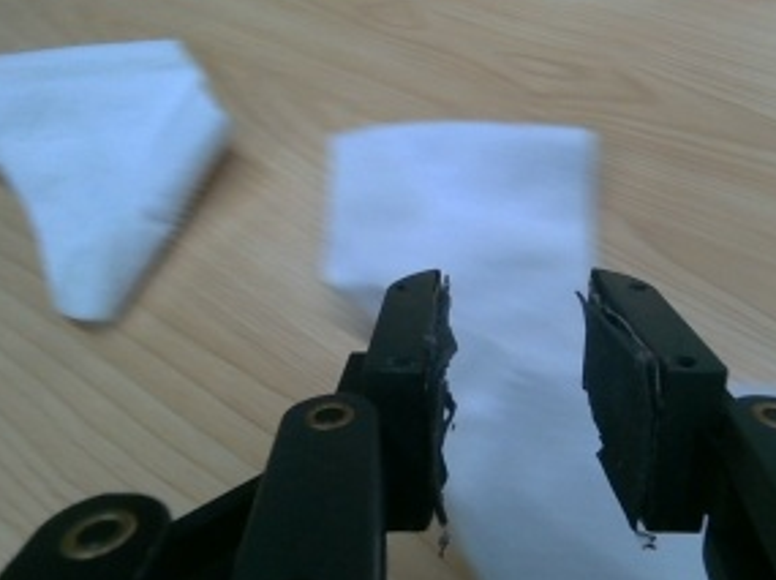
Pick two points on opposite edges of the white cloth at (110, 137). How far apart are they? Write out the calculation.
True size: about 8.1 cm
Edges: (19, 199), (202, 75)
Apparent size = sqrt((202 - 19)^2 + (199 - 75)^2) = 221 px
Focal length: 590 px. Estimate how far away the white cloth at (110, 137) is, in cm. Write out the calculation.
Distance from the camera = focal length * true size / apparent size = 590 * 8.1 / 221 = 21.6 cm
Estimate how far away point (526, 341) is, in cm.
17.9
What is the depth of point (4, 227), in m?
0.238
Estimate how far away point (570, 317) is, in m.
0.180
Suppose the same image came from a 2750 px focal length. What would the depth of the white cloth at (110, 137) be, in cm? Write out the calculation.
Distance from the camera = focal length * true size / apparent size = 2750 * 8.1 / 221 = 100.8 cm
